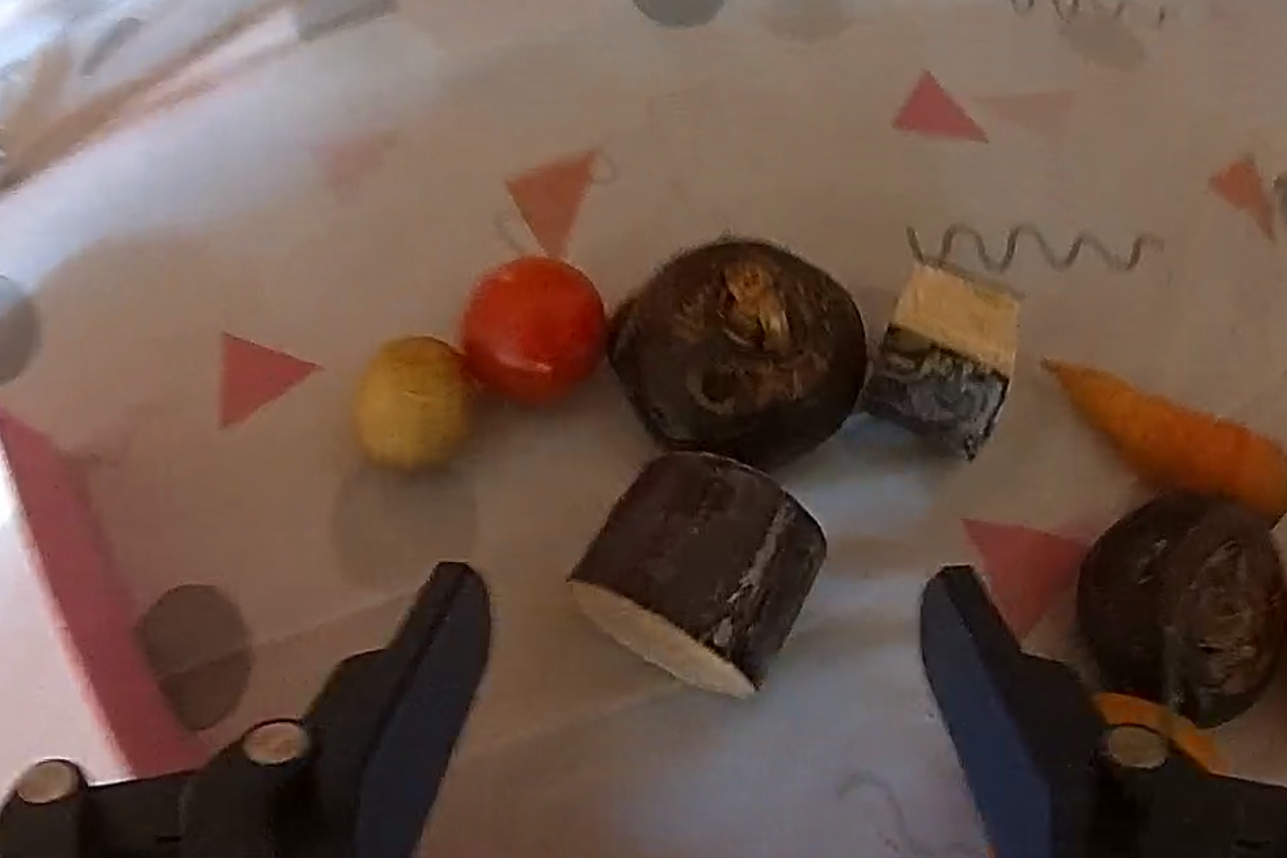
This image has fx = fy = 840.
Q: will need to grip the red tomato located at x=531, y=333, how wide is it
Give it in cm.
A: 2.7
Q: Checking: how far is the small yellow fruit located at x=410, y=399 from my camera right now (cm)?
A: 14.5
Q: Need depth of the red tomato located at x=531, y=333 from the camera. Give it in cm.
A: 15.3
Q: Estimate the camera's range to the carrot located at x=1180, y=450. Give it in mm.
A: 147
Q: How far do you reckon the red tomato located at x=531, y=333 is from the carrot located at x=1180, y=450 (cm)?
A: 12.9
